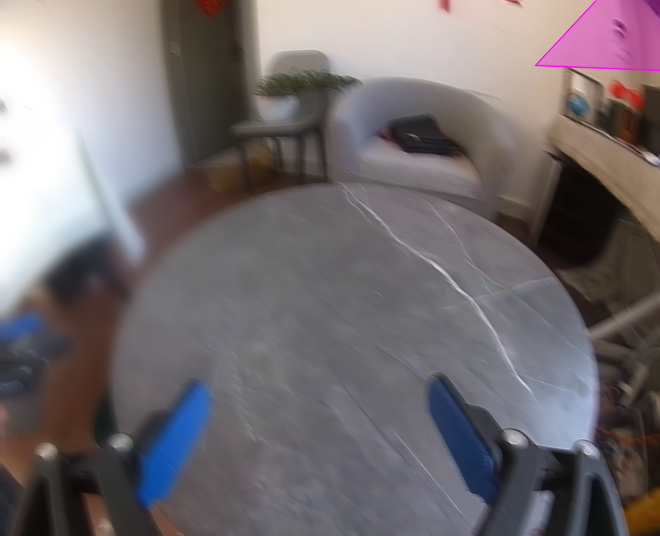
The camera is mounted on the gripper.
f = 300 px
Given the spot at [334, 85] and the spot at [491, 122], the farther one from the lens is the spot at [334, 85].
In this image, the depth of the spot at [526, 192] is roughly 139.7 cm.
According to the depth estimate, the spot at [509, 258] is 31.4 cm from the camera.
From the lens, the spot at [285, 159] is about 183.3 cm away.
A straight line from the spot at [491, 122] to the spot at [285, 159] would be 129.5 cm long.
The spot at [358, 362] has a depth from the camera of 20.7 cm.
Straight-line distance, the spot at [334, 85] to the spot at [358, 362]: 146.2 cm.
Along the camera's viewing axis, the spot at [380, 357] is 21.1 cm out.
